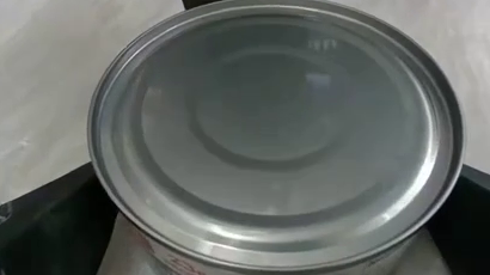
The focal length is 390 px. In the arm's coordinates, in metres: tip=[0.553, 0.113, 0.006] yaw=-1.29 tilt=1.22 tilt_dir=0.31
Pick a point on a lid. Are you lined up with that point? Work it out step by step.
Lid: at (277, 120)
Where the gripper would land, going straight down: (276, 175)
Offset right in the picture ≈ 0.001 m
Offset up in the picture ≈ 0.000 m
Picture right, in the arm's axes = (cos(yaw), sin(yaw)) = (cos(-1.29), sin(-1.29)) = (0.277, -0.961)
Picture up, in the arm's axes = (-sin(yaw), cos(yaw)) = (0.961, 0.277)
Move = offset right × picture right + offset up × picture up = 0.001 × (0.277, -0.961) + 0.000 × (0.961, 0.277) = (0.000, -0.001) m
Goal = tip + move = (0.553, 0.113) + (0.000, -0.001) = (0.553, 0.112) m
Distance to move = √(0.000² + (-0.001)²) = 0.001 m
Lined up (within 0.02 m)? 0.001 < 0.02, so yes
